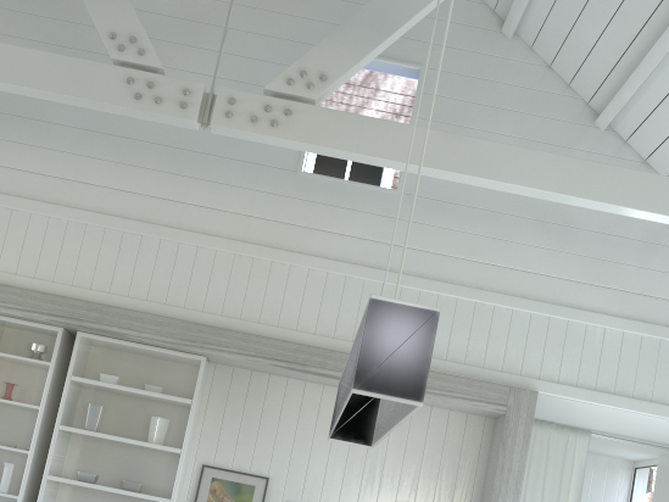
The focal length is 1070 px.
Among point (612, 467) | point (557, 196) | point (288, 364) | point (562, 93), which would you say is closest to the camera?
point (557, 196)

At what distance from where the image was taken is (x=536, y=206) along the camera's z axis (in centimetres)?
793

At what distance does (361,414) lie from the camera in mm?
4809

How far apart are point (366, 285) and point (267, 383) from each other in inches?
40.7

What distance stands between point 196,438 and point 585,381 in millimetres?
2837

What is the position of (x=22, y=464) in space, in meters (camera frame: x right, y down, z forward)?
(-2.28, 1.56, 7.72)

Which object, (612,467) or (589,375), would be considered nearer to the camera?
(589,375)

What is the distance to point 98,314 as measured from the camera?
7521 millimetres

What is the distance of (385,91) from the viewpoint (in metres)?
11.8

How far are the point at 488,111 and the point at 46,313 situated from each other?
3.52m

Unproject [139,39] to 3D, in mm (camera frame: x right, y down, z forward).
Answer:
(-1004, -1081, 5646)

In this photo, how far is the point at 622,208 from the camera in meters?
5.56

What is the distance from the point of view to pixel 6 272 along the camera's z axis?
766cm

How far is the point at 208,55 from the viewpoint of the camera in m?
8.11

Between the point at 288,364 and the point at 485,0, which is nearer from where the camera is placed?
the point at 288,364

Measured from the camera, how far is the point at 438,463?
7.79 metres

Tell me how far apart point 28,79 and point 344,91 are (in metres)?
6.47

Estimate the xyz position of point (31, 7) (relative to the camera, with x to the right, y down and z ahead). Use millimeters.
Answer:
(-2249, -1790, 8140)

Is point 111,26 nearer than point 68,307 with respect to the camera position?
Yes

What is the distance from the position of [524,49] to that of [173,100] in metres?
3.54

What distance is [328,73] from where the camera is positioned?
5.64 metres

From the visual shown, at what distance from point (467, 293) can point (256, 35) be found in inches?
97.4

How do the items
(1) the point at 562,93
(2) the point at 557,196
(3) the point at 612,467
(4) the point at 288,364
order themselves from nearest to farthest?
(2) the point at 557,196 < (4) the point at 288,364 < (1) the point at 562,93 < (3) the point at 612,467
